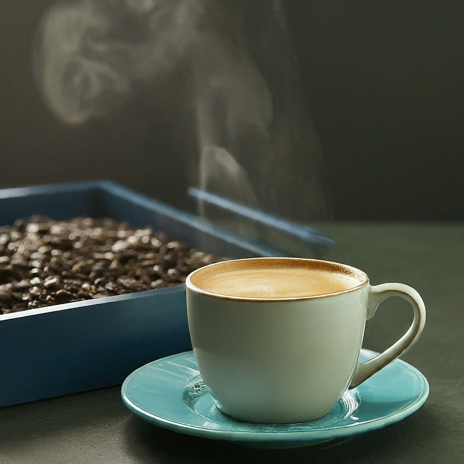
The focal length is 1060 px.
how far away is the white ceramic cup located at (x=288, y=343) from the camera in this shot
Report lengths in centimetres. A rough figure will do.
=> I'd estimate 50 centimetres.
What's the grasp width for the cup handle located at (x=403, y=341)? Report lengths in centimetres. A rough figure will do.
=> I'd estimate 3 centimetres.
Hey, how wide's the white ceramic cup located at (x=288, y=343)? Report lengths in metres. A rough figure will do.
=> Best guess: 0.08 metres.
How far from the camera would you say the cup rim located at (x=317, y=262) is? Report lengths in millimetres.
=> Maybe 565 millimetres.
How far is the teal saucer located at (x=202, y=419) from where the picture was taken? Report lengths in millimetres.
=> Close to 517 millimetres.
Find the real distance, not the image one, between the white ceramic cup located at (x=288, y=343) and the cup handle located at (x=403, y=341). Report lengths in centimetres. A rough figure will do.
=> They're about 6 centimetres apart.
